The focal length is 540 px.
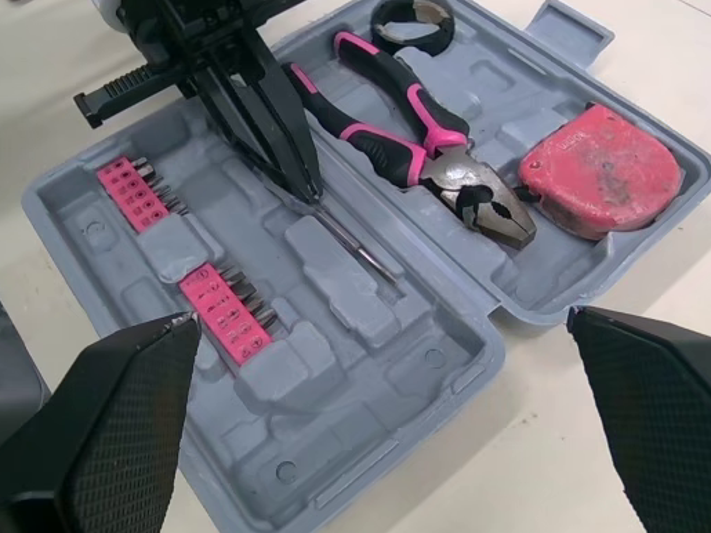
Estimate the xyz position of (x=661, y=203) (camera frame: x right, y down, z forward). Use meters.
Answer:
(0.124, -0.025, 0.225)

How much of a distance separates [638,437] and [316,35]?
0.883ft

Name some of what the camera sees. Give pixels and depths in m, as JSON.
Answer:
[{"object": "red tape measure", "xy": [598, 169], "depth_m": 0.236}, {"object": "black tape roll", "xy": [413, 29], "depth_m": 0.302}]

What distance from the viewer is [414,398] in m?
0.203

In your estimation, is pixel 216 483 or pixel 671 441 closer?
pixel 671 441

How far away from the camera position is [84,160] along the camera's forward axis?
25.3cm

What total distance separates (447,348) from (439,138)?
0.323ft

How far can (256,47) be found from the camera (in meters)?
0.219

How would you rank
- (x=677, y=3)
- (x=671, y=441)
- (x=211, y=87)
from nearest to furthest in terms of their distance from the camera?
(x=671, y=441) < (x=211, y=87) < (x=677, y=3)

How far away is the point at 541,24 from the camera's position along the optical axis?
0.280 m

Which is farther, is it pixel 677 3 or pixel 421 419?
pixel 677 3

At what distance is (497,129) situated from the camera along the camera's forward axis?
0.870ft

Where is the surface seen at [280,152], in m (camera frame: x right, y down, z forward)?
(-0.031, -0.046, 0.222)

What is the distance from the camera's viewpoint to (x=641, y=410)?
79mm

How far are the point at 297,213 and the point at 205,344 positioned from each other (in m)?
0.073

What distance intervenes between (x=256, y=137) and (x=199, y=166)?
5.4 cm

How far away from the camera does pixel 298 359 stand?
206mm

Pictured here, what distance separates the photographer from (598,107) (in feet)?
0.837
